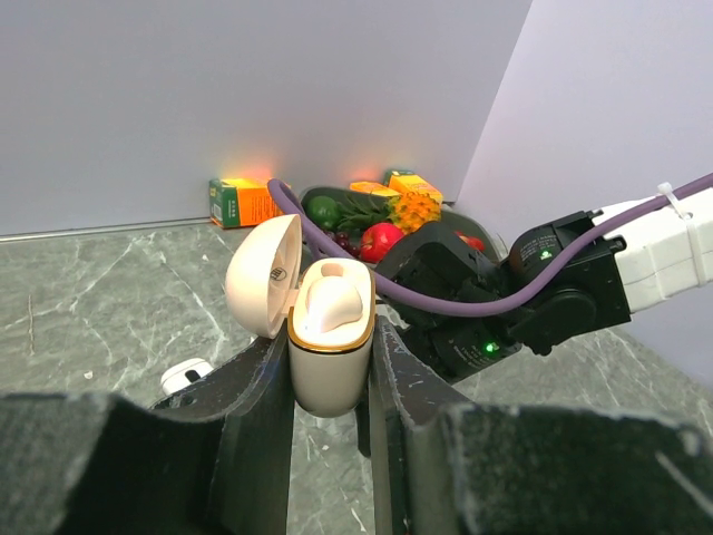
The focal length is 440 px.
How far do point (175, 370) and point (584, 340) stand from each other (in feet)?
2.008

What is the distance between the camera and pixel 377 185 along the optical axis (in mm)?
939

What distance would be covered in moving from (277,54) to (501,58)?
48.3 centimetres

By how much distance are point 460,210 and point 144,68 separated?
746mm

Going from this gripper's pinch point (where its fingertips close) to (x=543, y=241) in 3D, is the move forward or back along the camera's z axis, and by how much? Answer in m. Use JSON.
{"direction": "forward", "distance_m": 0.157}

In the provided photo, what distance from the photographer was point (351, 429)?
467 mm

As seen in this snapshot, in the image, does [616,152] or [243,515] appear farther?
[616,152]

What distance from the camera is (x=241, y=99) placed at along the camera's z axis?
27.62 inches

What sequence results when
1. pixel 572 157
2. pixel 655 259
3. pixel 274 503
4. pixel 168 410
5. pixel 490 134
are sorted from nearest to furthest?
pixel 168 410
pixel 274 503
pixel 655 259
pixel 572 157
pixel 490 134

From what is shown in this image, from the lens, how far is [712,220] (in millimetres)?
254

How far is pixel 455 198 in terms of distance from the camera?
108.7cm

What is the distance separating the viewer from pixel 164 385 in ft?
1.455

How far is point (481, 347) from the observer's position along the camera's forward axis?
12.57 inches

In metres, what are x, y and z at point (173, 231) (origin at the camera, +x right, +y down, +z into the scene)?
(-0.295, -0.063, 0.704)

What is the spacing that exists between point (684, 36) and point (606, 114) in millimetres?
145

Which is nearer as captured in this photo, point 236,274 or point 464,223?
point 236,274

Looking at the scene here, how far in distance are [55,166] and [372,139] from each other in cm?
54.9

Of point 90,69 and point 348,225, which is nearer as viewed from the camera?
point 90,69

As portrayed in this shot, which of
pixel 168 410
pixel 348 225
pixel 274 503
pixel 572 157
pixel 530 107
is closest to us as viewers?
pixel 168 410

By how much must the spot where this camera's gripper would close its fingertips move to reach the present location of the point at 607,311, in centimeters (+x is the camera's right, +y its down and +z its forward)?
(17.0, 0.9, 13.2)

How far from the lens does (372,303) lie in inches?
4.84

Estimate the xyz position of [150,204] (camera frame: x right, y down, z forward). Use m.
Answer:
(-0.339, -0.109, 0.720)

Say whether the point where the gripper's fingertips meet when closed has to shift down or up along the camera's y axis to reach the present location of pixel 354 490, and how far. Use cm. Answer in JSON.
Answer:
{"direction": "down", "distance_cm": 19.2}

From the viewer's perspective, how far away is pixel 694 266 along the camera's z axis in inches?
10.42

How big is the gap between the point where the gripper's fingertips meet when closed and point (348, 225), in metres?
0.616

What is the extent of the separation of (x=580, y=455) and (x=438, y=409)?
42 mm

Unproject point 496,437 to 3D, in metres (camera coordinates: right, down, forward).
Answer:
(0.011, 0.012, 0.032)
